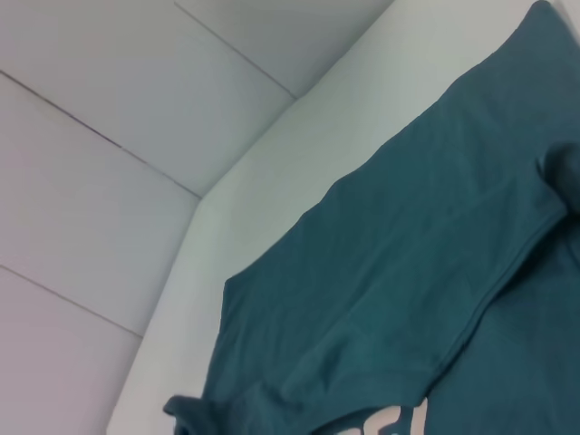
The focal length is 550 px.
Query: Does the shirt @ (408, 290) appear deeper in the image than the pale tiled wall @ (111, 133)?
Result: no
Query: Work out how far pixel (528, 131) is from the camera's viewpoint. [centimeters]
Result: It's roughly 42.9cm from the lens.
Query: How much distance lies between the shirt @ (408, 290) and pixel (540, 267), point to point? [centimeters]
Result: Just about 9.9cm.
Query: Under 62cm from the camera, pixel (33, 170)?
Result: no
